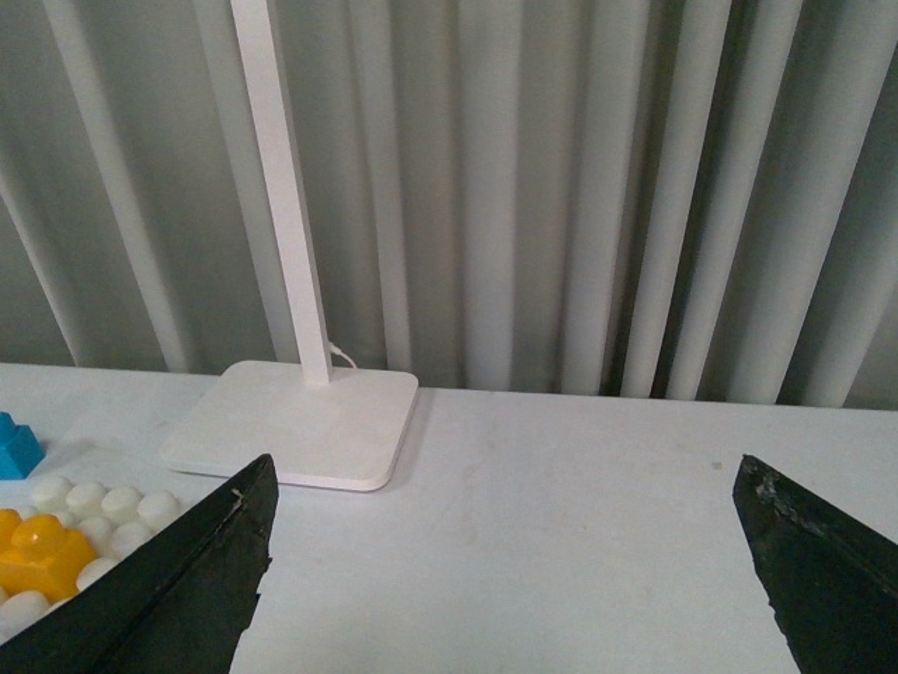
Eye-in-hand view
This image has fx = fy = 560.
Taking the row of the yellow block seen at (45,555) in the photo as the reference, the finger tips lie above it.
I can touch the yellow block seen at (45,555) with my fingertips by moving 257 millimetres left, 213 millimetres down and 153 millimetres forward.
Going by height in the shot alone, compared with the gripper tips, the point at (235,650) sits lower.
